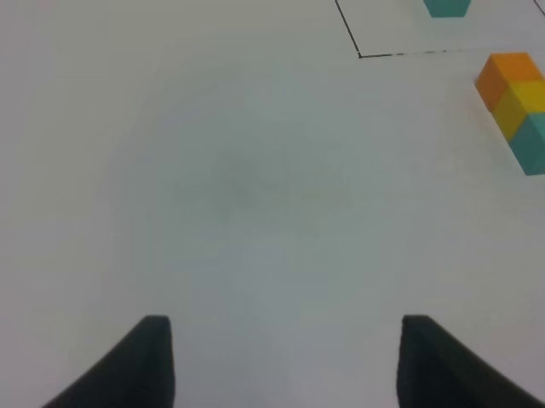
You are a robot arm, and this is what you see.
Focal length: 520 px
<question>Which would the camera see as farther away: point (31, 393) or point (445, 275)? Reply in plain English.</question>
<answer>Point (445, 275) is the farther one.</answer>
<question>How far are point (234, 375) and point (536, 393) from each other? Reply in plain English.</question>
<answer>Around 20.1 centimetres.</answer>
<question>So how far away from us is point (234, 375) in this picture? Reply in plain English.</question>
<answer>Close to 34.3 centimetres.</answer>
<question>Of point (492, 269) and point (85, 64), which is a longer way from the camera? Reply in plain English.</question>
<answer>Point (85, 64) is deeper.</answer>
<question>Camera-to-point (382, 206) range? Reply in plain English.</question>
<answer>42.6 centimetres from the camera.</answer>
